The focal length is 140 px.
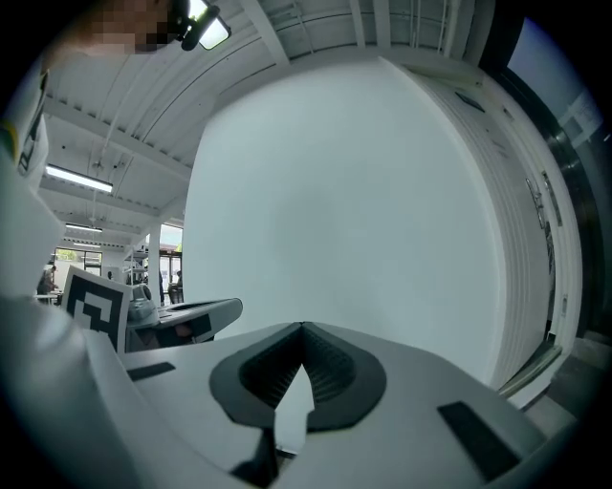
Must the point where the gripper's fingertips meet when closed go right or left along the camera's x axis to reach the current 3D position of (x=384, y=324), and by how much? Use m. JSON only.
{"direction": "right", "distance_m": 0.239}

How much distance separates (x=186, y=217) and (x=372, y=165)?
37.68 inches

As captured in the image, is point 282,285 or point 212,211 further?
point 212,211

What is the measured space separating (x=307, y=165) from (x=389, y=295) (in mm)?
517

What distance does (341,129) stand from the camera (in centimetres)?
47.2

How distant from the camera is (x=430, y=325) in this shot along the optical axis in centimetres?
32.2

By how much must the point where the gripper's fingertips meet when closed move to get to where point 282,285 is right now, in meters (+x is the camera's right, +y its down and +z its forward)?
(-0.072, 0.077, 0.364)

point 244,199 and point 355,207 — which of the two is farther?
point 244,199

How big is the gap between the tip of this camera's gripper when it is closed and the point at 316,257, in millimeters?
345

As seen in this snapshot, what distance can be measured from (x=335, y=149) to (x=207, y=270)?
0.747 m

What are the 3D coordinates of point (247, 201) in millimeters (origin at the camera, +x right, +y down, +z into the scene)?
(-242, -187, 556)

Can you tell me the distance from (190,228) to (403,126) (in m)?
1.103

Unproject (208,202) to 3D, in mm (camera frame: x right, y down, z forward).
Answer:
(-491, -221, 635)

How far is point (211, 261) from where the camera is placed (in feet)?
1.919

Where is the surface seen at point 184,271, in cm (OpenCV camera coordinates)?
(-67.5, 14.0, 65.6)

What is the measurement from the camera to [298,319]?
44.2cm

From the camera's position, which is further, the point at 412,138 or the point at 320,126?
the point at 320,126

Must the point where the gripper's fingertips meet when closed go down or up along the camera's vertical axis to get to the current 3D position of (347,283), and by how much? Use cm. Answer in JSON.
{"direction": "down", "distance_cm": 5.6}

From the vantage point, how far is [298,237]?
0.473 meters

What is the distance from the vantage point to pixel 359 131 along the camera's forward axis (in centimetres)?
45.1

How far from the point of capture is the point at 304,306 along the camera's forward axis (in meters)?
0.441

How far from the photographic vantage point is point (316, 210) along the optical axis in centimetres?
46.5

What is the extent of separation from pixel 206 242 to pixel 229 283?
0.249 m

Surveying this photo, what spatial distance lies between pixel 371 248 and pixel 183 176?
246.0 centimetres

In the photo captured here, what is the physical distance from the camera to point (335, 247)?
435 mm
